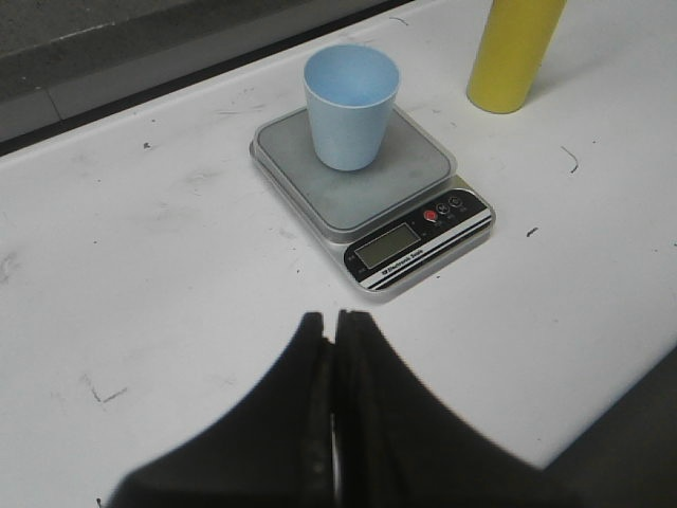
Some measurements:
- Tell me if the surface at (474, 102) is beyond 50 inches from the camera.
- no
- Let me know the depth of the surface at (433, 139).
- 19 inches, roughly.
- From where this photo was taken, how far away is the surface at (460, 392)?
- Maybe 15 inches.
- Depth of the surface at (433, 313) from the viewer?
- The depth is 16 inches.
